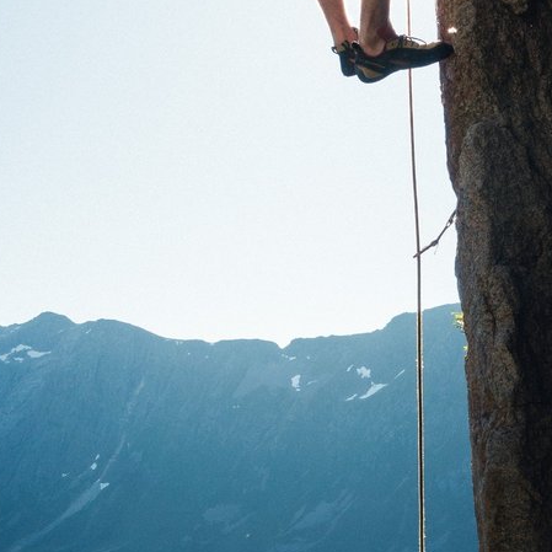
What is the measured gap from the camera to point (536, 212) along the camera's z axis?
16.7 ft

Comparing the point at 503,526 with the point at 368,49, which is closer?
the point at 503,526

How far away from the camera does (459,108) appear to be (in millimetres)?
5597

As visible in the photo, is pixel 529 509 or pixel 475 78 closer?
pixel 529 509

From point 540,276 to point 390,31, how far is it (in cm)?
183

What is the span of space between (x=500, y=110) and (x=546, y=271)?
1129 millimetres

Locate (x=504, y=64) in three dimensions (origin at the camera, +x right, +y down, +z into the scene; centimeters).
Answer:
(147, -136, 544)

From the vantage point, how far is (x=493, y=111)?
213 inches

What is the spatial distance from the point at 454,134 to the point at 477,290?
1.18 metres

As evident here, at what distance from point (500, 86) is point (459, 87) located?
0.29 metres

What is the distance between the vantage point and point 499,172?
5207 mm

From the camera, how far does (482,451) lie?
16.0ft

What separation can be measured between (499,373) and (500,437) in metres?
0.35

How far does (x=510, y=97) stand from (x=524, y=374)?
70.6 inches

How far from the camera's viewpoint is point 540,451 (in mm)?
4650

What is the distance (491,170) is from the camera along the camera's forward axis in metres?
5.23

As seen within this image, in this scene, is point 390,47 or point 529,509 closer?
point 529,509

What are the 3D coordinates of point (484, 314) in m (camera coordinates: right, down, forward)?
(1.22, 0.22, 4.98)

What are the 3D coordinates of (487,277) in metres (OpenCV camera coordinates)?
(1.24, 0.00, 5.02)

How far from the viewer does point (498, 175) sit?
5208mm

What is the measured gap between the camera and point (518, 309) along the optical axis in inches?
191
